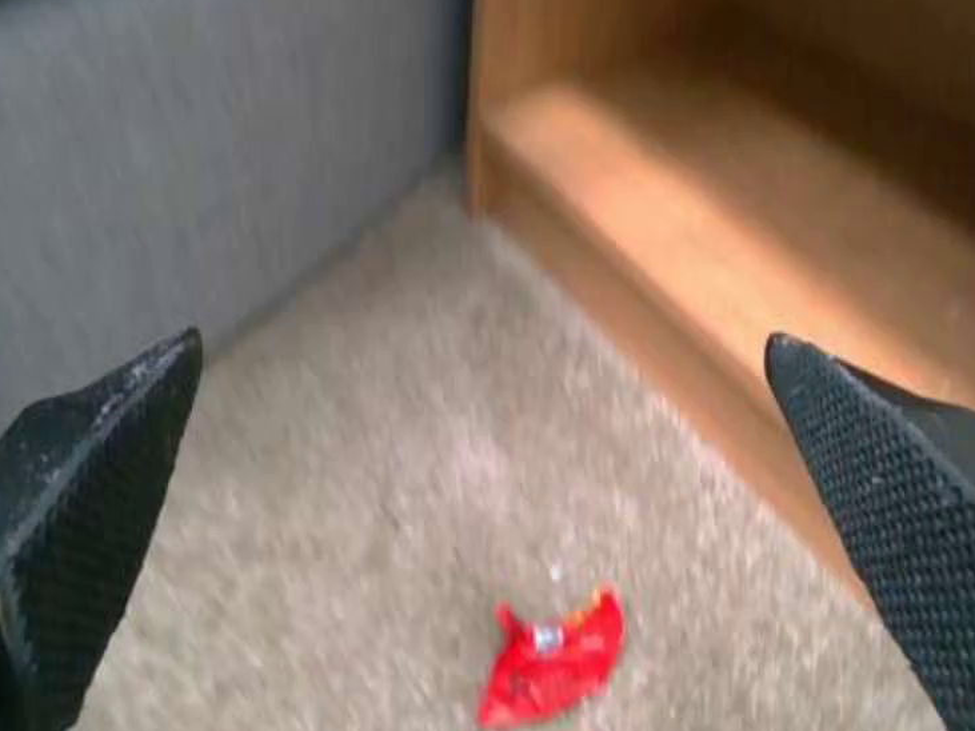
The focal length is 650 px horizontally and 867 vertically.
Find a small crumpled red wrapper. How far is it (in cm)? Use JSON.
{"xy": [555, 672], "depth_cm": 31.6}
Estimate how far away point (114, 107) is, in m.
0.294
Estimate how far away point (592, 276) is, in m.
0.435
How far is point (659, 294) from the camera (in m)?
0.380
